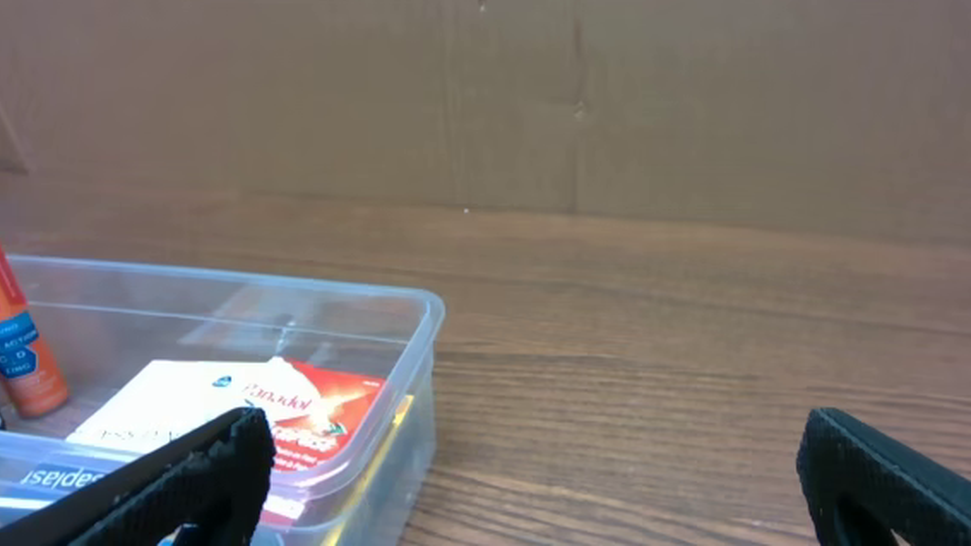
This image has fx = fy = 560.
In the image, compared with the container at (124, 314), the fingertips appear lower.
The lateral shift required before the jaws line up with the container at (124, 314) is 25.9 cm to the left.
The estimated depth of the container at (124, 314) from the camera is 35.1 cm.
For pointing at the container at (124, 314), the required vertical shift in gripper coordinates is down.
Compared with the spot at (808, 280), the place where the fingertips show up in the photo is lower.
